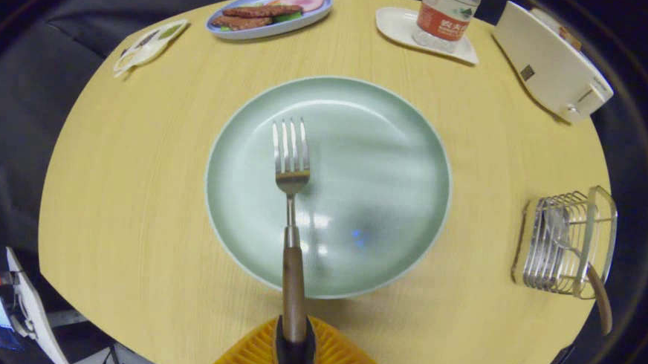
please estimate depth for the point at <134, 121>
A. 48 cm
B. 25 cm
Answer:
B.
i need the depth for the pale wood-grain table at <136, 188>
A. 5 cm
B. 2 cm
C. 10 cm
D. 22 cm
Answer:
D.
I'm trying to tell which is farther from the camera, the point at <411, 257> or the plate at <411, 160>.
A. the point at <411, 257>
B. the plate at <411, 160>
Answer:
B.
